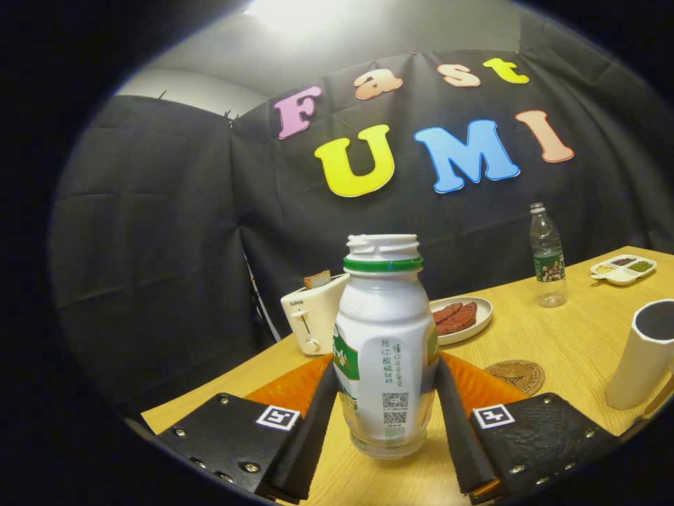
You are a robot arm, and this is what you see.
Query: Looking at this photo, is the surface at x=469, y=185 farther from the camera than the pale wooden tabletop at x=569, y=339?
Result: yes
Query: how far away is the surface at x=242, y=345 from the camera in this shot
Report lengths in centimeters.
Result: 79.8
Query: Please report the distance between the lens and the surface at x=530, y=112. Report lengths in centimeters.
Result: 44.6
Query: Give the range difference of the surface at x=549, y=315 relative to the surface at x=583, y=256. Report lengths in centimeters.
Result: -20.4
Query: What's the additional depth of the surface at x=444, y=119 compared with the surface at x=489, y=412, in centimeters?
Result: 53.8
